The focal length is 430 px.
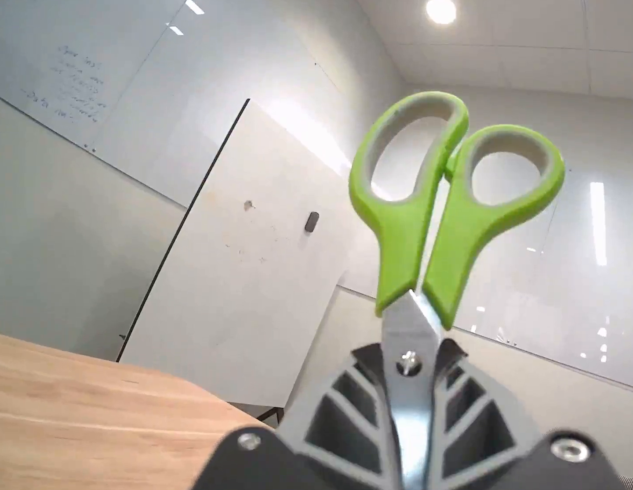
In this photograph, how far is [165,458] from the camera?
545 mm

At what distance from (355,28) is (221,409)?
280.6 centimetres

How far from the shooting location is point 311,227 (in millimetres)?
2606

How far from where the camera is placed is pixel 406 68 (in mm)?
3302

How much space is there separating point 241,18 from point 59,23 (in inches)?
36.85

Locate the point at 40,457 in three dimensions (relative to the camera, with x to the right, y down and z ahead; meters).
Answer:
(-0.282, 0.210, 0.416)

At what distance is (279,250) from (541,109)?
2.032m

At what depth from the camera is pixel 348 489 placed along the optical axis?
7.4 centimetres

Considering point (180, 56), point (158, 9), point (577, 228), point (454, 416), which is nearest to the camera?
point (454, 416)

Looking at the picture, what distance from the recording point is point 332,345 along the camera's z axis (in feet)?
9.659

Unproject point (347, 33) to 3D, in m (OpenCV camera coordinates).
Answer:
(0.177, -1.463, 2.875)

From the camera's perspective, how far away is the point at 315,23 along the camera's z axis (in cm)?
265.7

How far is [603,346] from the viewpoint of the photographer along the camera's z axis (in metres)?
1.968

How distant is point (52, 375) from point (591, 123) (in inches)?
118.43

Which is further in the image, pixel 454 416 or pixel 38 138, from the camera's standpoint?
pixel 38 138

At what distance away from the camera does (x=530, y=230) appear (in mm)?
2447

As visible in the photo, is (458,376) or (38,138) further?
(38,138)

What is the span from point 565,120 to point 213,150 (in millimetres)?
2247

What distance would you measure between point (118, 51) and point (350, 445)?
2194 mm

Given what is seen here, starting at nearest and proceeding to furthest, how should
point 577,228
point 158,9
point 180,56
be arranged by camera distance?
point 158,9 < point 180,56 < point 577,228

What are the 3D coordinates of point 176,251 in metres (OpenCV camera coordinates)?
(-0.645, 0.029, 2.058)

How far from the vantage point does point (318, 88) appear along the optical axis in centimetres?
281.0

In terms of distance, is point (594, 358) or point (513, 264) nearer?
point (594, 358)
